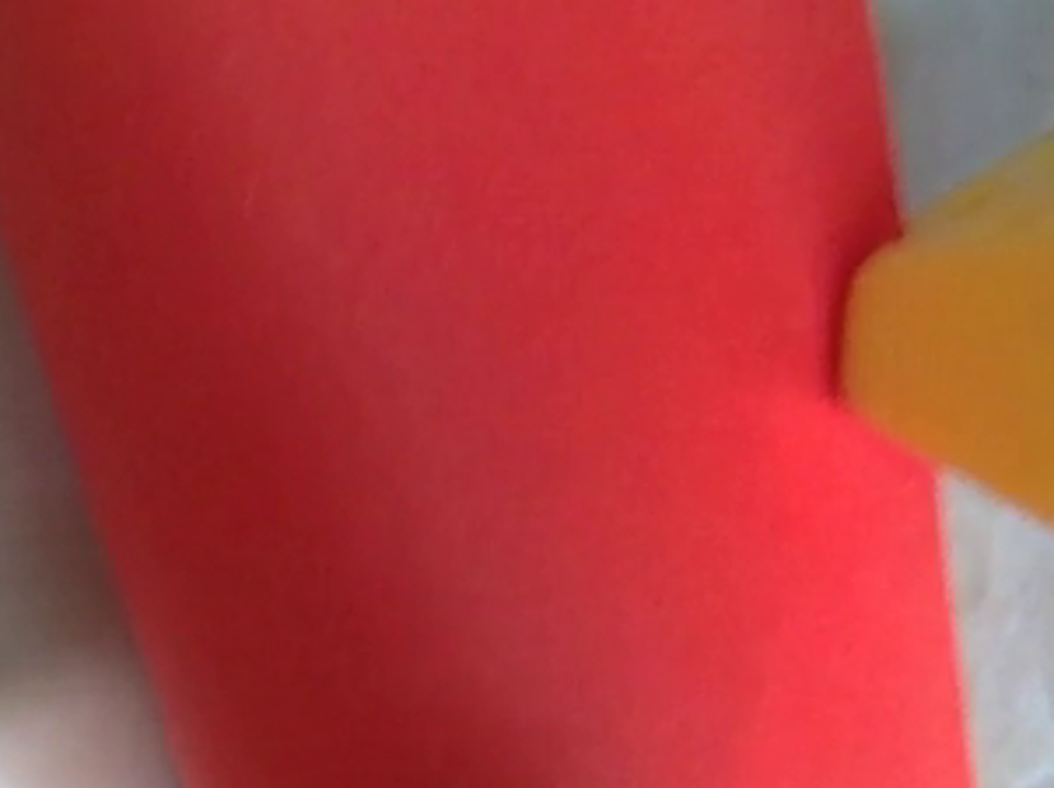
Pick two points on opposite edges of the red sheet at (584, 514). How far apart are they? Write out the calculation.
Actual span: about 6.8 cm
Edge pixels: (124, 591), (904, 461)
Apparent span = sqrt((904 - 124)^2 + (591 - 461)^2) = 791 px
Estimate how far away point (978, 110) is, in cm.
19.3
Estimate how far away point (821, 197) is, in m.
0.110
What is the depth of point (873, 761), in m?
0.124
